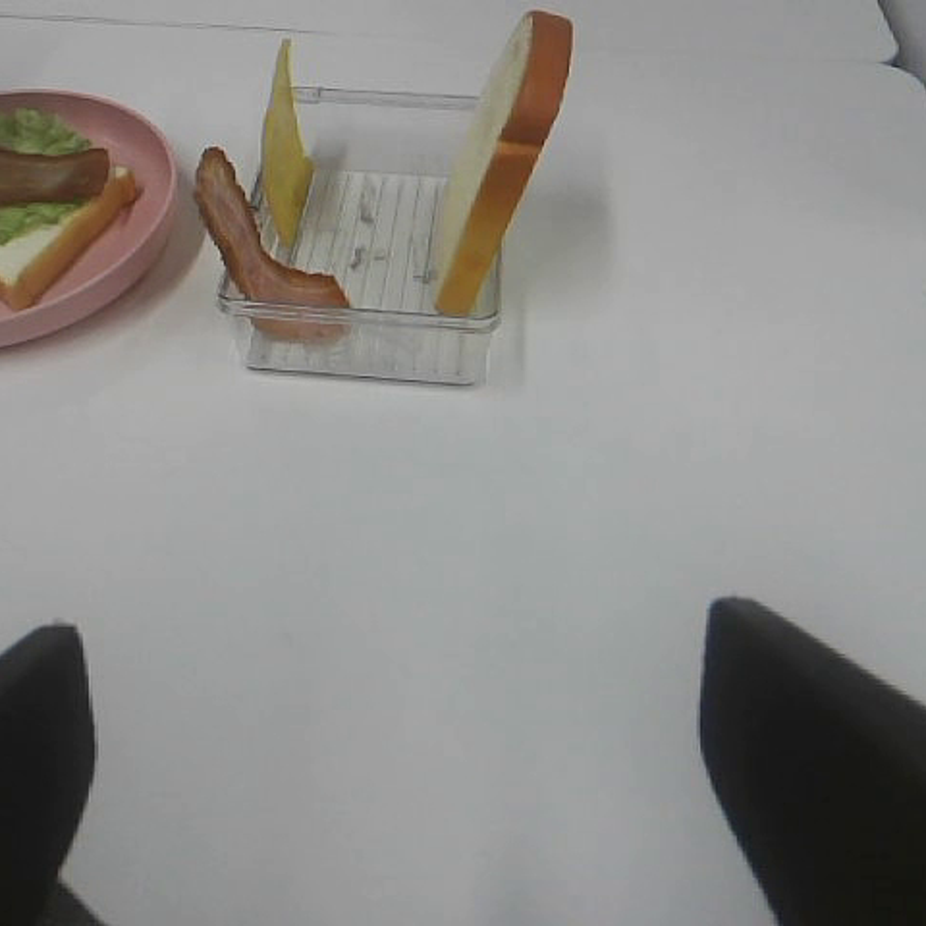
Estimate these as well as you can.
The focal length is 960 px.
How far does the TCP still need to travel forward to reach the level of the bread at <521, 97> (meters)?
approximately 0.34 m
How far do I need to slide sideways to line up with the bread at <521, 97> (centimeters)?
right 7 cm
